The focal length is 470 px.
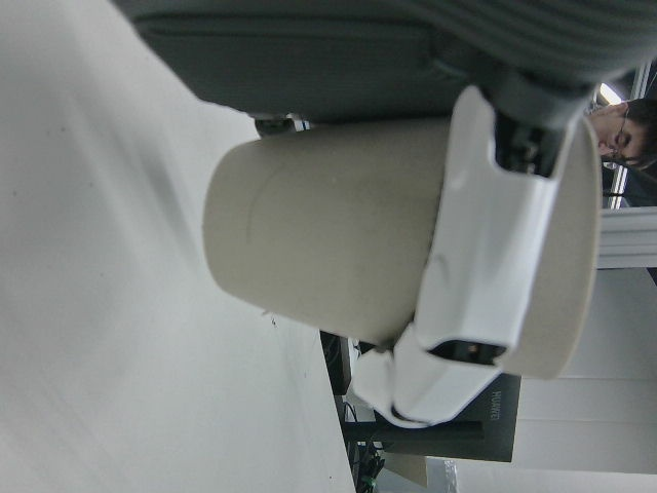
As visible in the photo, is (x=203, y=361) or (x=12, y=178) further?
(x=203, y=361)

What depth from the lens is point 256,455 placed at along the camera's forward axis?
0.440 m

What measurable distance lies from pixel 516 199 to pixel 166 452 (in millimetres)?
291

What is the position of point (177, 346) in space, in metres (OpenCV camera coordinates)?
(-0.101, 0.067, 0.312)

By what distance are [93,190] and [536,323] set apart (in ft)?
0.723

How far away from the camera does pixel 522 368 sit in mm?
101

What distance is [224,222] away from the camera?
0.420ft

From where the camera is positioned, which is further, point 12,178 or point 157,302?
point 157,302

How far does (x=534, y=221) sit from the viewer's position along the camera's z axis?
7.6 cm

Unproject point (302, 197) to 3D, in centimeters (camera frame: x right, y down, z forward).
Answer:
(-0.7, -1.1, 11.4)

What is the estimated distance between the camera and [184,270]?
32.5 centimetres

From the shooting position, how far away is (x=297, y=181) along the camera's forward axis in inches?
4.57

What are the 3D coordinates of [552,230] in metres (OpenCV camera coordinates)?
(0.043, -0.003, 0.092)

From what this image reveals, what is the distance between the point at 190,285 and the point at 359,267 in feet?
0.818

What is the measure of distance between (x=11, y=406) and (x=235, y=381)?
0.729 ft

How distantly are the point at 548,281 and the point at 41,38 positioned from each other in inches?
9.04

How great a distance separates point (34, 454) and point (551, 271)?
0.215 metres

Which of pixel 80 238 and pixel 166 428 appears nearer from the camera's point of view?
pixel 80 238

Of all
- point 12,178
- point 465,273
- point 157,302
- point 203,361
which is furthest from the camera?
point 203,361

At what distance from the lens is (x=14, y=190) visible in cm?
19.4

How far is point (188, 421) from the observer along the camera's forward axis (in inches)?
12.68

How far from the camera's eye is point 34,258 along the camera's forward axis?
7.98 inches

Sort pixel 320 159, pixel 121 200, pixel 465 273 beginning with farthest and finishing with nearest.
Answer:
pixel 121 200, pixel 320 159, pixel 465 273
